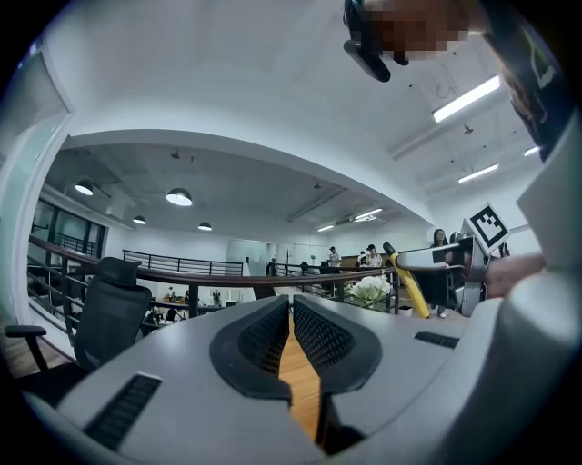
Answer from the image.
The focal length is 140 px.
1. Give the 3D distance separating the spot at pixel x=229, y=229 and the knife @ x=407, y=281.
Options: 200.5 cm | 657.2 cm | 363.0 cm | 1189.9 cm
657.2 cm
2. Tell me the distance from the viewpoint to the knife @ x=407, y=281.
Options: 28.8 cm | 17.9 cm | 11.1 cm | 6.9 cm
17.9 cm
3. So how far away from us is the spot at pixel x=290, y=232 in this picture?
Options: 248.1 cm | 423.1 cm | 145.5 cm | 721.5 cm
721.5 cm
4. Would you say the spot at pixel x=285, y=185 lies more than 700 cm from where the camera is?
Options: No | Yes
No
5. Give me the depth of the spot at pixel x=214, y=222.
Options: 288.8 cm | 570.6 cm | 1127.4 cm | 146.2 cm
570.6 cm
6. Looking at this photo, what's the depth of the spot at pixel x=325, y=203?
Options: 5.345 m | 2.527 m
5.345 m
